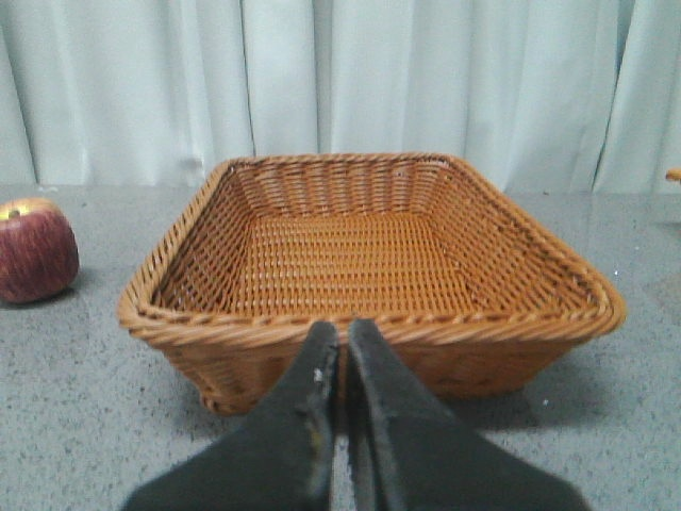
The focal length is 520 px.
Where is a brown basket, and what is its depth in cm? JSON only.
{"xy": [405, 242], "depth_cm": 46.4}
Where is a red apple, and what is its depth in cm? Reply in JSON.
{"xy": [38, 250], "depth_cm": 36.0}
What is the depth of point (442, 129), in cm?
64.9
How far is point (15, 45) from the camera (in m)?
0.626
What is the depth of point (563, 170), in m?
0.651
